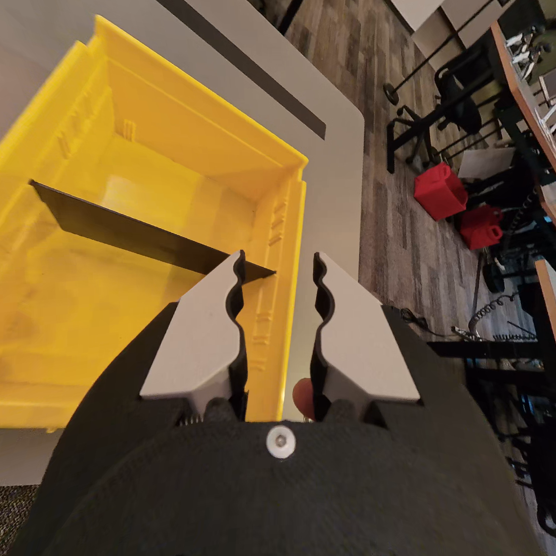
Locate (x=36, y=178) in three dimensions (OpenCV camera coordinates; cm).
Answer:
(-16.6, -6.9, 16.7)

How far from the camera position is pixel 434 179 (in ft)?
7.074

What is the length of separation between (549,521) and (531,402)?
183.1 centimetres

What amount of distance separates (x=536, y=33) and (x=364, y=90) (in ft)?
3.698

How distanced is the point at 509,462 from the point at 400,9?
5.117m

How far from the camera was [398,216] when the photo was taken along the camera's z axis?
201.5 cm

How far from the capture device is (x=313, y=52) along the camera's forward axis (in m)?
1.912

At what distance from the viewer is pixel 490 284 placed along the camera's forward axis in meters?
2.784

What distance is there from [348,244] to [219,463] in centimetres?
44.3

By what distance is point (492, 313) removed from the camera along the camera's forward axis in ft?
8.856

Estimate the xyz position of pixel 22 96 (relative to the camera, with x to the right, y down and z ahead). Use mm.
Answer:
(-247, -175, 235)

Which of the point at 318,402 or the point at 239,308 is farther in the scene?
the point at 318,402

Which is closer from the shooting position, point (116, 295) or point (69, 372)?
point (69, 372)

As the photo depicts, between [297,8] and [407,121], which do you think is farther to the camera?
[407,121]

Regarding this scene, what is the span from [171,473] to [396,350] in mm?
66

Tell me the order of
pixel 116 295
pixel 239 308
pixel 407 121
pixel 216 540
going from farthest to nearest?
pixel 407 121 > pixel 116 295 > pixel 239 308 > pixel 216 540

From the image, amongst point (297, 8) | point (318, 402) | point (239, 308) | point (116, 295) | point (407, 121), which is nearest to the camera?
point (239, 308)

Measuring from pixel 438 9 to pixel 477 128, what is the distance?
10.309 feet

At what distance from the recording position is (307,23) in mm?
1957

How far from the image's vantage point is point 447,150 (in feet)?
10.178

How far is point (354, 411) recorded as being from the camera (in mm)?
59

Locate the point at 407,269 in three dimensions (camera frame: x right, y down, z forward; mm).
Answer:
(1032, -62, 1889)

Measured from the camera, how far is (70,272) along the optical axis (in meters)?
0.219
